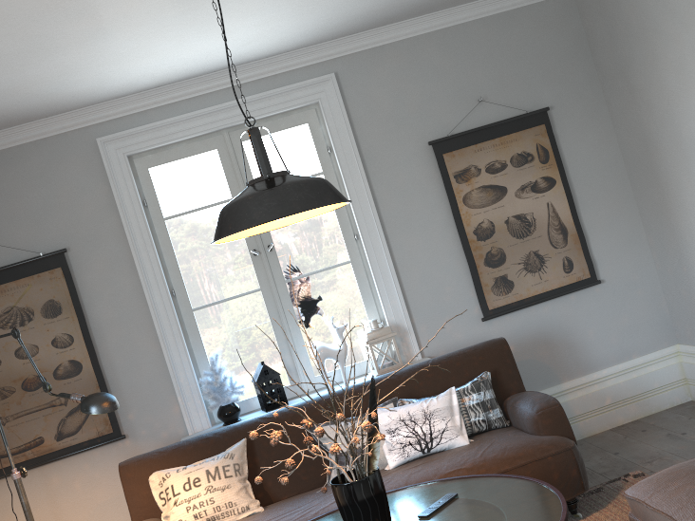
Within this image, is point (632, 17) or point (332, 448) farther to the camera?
point (632, 17)

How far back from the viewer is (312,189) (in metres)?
2.74

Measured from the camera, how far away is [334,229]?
16.6 feet

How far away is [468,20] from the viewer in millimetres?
5162

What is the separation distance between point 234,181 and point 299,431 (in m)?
1.56

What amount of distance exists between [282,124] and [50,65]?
4.93 ft

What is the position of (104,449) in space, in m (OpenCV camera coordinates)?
(-1.39, 1.08, 4.83)

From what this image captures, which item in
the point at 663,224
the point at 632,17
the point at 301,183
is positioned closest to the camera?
the point at 301,183

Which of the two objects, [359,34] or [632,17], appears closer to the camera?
[632,17]

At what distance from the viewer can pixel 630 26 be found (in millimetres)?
4715

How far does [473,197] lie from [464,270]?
0.45 metres

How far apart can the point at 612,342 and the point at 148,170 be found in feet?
9.88

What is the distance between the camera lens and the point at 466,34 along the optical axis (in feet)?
17.0

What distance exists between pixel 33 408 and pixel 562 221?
3.29 metres

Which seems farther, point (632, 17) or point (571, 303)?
point (571, 303)

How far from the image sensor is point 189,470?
4.14 meters

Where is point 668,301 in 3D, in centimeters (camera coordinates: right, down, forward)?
(200, 25, 522)

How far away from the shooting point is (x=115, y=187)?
4.85 metres

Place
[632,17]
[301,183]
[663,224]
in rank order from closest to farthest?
[301,183], [632,17], [663,224]

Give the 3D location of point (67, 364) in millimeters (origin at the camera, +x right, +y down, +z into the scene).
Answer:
(-1583, 592, 4780)

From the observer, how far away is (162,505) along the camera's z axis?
13.5ft

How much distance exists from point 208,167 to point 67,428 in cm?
170

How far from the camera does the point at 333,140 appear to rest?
198 inches
